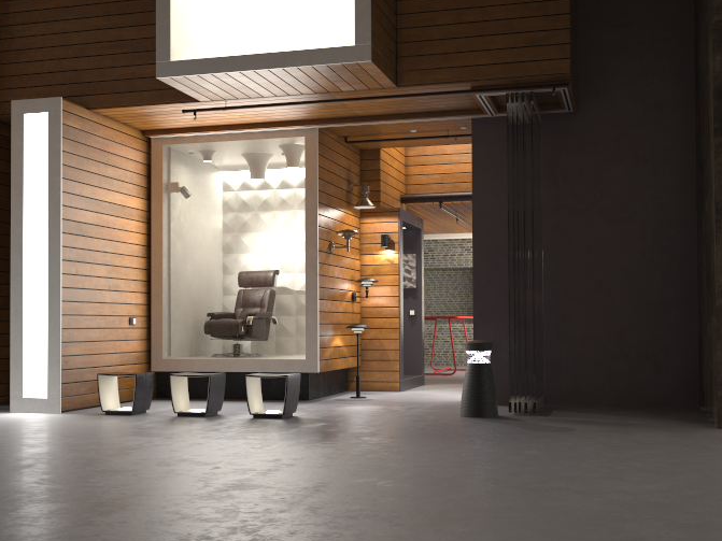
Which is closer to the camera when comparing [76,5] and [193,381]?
[76,5]

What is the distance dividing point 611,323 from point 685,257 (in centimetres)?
98

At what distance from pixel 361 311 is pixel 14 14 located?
17.1ft

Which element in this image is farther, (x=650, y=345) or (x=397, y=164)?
(x=397, y=164)

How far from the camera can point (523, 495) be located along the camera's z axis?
182 inches

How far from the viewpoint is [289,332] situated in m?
12.2

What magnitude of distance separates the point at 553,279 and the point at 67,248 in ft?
16.1

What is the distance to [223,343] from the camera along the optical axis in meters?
12.5

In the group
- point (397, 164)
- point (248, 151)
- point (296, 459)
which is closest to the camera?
point (296, 459)

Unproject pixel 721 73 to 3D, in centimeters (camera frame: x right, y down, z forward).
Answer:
(288, -157, 764)

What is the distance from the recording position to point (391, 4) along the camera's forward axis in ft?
29.0

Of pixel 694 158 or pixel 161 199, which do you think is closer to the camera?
pixel 694 158

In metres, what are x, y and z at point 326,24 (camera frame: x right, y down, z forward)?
(-0.36, -2.57, 10.04)

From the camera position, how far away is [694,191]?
9543 mm

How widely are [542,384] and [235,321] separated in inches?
150

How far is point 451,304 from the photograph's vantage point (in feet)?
67.6

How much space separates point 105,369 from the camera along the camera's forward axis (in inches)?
395

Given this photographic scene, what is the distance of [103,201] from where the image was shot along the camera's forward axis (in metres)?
10.1

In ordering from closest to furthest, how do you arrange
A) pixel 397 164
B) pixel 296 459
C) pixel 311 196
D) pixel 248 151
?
pixel 296 459 < pixel 311 196 < pixel 248 151 < pixel 397 164

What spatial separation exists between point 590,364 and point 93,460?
553cm

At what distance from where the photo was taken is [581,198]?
9.84 metres

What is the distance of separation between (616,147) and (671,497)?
5.85 meters

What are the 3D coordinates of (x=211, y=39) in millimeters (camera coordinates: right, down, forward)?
(-1467, -2268, 9449)
